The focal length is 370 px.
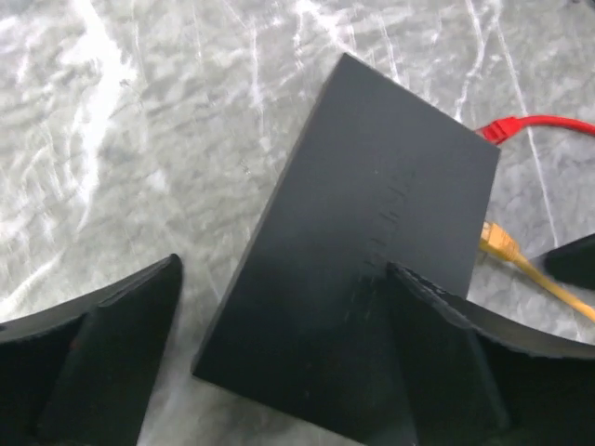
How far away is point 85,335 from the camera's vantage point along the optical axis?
0.274 ft

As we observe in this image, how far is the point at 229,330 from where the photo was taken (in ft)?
0.430

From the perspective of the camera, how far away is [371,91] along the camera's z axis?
17.6 centimetres

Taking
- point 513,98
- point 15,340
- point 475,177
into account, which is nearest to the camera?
point 15,340

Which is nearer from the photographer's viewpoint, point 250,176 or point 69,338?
point 69,338

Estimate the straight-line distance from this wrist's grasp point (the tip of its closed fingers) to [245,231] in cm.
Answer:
2.9

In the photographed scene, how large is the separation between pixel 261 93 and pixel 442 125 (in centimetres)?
9.4

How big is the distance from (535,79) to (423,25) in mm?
94

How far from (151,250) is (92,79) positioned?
8.2 cm

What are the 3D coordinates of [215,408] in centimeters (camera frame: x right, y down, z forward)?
(-3.3, 7.5, 14.7)

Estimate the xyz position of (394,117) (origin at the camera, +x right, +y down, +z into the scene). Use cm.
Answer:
(4.8, -5.2, 17.6)

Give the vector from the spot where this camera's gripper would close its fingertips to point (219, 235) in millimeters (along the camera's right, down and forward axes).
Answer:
(-28, -13, 14)

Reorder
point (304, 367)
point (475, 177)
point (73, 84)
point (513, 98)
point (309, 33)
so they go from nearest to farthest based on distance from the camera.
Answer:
point (304, 367), point (73, 84), point (475, 177), point (309, 33), point (513, 98)

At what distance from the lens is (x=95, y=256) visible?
0.480 feet

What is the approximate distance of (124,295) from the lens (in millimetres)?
103

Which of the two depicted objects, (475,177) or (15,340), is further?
(475,177)

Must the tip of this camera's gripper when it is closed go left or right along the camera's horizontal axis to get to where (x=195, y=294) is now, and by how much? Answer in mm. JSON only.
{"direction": "left", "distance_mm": 37}

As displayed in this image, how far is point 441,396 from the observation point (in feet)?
0.303

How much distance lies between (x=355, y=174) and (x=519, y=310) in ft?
0.428

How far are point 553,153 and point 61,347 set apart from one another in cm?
28.9

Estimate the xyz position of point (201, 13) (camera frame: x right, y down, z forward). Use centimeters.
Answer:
(-4.9, -10.9, 18.6)

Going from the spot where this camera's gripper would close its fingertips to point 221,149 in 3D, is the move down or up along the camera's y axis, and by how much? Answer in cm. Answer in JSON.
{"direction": "up", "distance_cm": 5.4}

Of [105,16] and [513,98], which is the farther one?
[513,98]

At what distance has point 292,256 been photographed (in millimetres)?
144

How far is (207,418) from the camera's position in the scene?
0.477 feet

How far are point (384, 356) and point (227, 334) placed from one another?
0.209 ft

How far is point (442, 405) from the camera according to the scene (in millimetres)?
92
